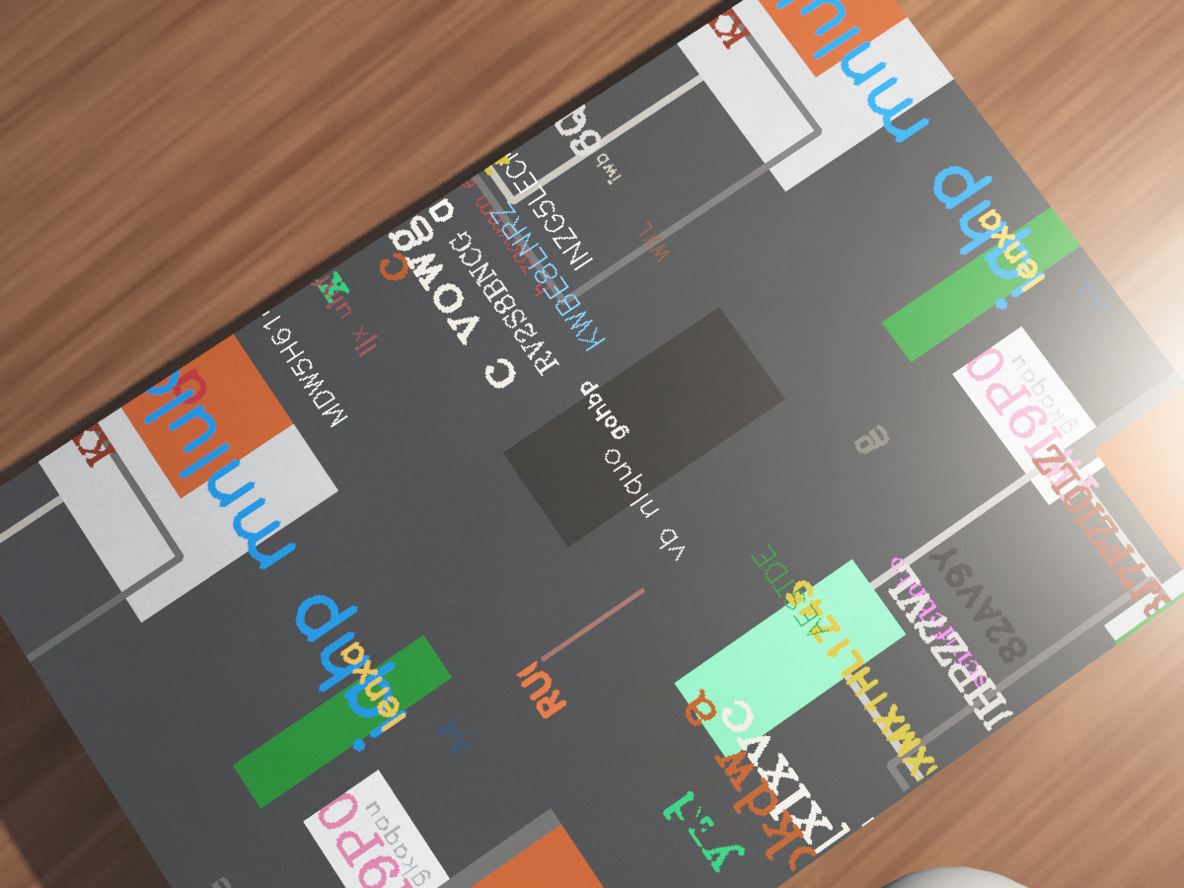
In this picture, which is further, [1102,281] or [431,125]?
[431,125]

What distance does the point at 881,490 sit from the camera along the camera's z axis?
1.240ft

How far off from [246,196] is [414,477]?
0.09 meters

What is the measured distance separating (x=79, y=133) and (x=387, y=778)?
0.580 feet

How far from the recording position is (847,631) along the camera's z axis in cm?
37.3

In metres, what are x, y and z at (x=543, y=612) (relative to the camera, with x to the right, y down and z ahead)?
(-0.011, 0.036, 0.374)

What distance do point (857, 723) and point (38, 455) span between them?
200mm

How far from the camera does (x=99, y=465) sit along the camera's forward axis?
1.244 feet

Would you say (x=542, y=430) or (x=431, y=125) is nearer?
(x=542, y=430)

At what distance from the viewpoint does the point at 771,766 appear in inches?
14.49

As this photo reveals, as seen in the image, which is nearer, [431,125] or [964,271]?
[964,271]

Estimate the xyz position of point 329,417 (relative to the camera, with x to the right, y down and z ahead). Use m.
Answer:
(-0.058, -0.006, 0.381)

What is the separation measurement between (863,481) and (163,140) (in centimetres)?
18.9

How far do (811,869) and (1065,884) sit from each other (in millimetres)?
58

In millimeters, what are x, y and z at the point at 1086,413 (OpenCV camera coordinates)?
(109, -7, 381)

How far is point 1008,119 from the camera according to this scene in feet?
1.39

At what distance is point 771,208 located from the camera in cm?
38.9

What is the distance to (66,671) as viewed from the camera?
37.2 cm

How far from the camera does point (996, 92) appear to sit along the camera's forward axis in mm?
424

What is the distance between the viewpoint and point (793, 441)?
1.246ft

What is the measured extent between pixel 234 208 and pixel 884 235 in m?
0.16
